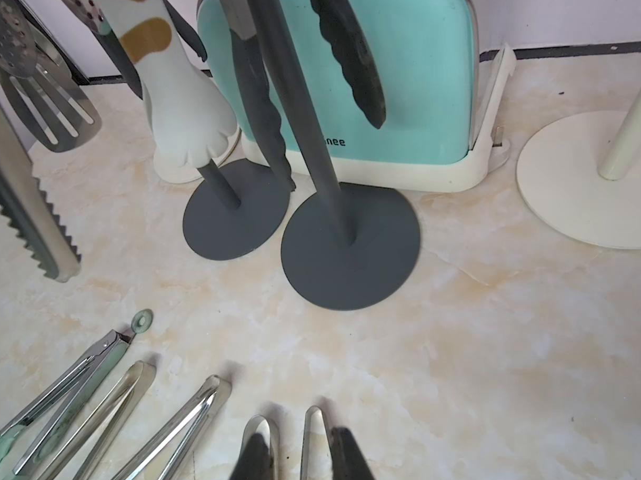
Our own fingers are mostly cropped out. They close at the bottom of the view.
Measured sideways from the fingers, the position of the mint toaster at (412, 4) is 0.07 m to the right.
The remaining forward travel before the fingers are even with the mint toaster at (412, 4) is 0.20 m.
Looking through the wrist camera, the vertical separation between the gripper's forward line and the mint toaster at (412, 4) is 0.12 m up.
